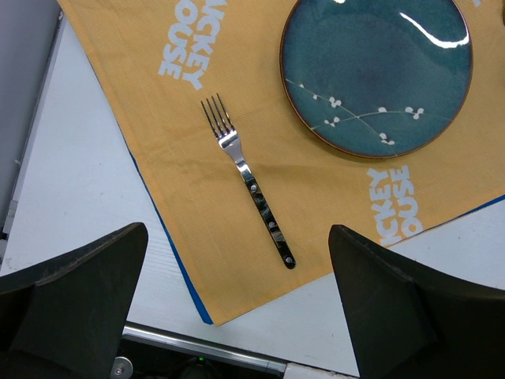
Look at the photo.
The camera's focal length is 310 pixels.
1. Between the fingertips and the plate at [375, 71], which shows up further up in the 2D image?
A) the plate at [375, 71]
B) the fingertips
A
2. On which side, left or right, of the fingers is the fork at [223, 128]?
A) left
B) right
A
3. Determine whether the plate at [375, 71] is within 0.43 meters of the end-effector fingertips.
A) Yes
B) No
A
